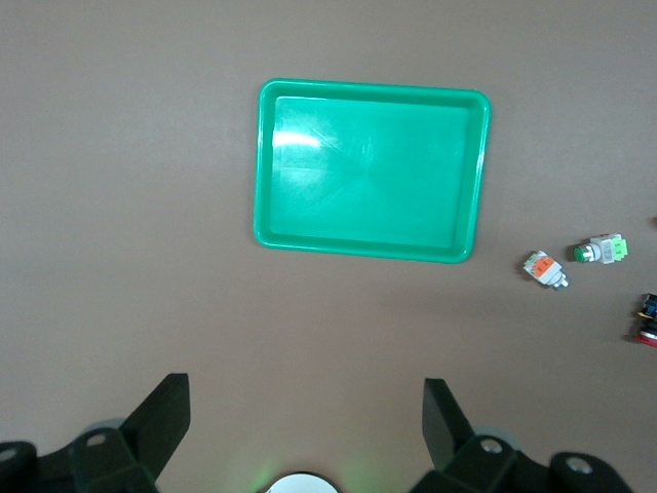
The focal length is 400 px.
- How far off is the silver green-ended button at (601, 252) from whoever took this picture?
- 58.9 cm
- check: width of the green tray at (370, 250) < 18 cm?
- no
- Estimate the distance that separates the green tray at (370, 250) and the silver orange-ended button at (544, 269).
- 26.5 cm
